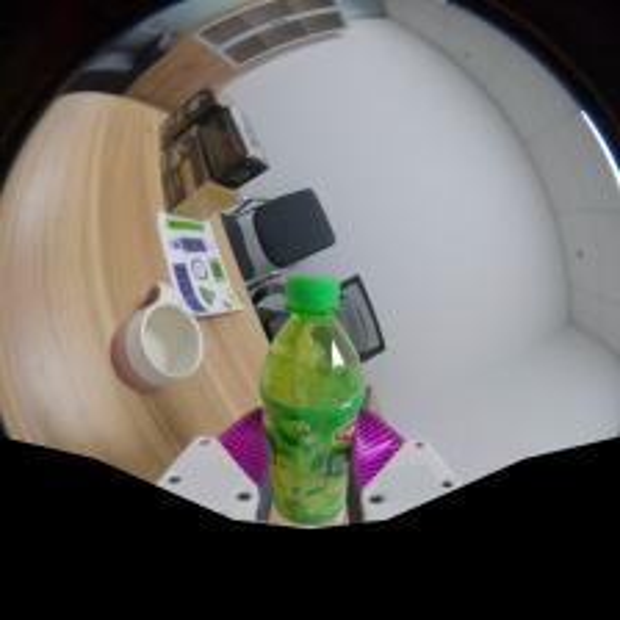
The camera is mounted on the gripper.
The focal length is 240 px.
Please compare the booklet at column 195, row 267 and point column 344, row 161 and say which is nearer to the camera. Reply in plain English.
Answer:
Measured from the camera, the closer of the booklet at column 195, row 267 and point column 344, row 161 is the booklet at column 195, row 267.
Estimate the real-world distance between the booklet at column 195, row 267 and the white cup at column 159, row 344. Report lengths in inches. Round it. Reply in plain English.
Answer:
A straight line from the booklet at column 195, row 267 to the white cup at column 159, row 344 would be 6 inches long.
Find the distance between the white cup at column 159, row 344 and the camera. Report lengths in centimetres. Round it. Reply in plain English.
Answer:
Looking through the camera, the white cup at column 159, row 344 is about 23 centimetres away.
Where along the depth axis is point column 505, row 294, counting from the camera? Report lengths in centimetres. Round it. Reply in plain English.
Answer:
Point column 505, row 294 sits 124 centimetres from the camera.
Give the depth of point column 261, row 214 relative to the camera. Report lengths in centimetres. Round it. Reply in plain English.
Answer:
Relative to the camera, point column 261, row 214 sits at a depth of 123 centimetres.
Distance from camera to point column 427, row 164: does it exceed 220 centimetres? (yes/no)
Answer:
No
